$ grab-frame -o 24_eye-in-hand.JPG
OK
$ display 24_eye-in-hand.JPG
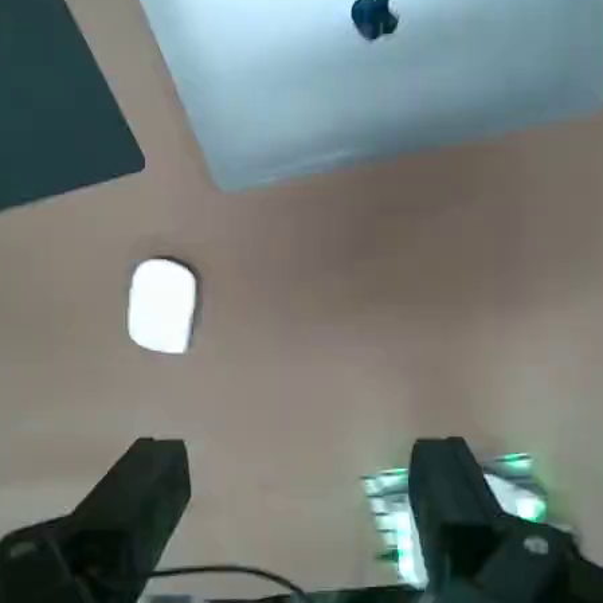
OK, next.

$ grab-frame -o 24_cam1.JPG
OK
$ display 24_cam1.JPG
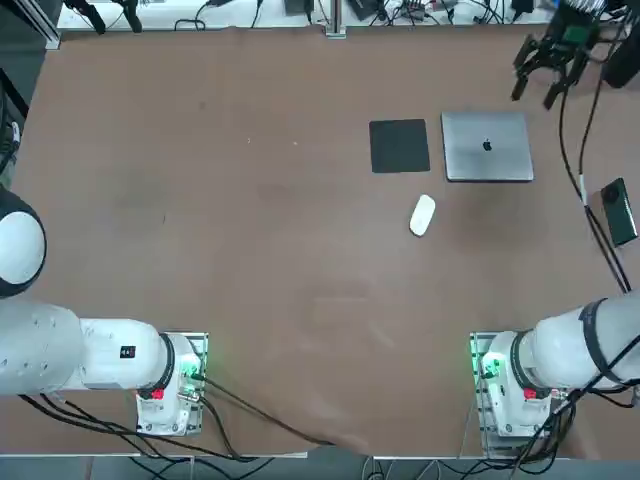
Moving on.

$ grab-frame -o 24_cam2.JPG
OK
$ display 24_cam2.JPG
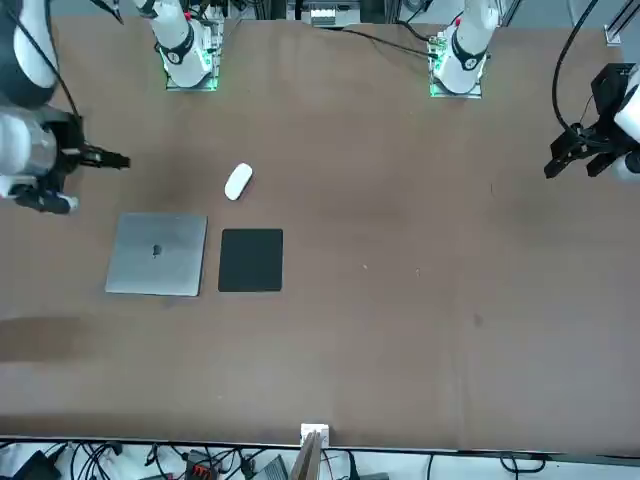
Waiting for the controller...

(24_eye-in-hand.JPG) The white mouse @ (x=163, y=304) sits forty-nine centimetres from the camera.
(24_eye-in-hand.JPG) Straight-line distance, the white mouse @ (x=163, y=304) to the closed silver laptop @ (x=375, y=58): twenty-nine centimetres.
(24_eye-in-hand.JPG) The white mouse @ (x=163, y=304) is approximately seven centimetres in width.
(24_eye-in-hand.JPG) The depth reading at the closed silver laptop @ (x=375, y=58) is thirty-six centimetres.
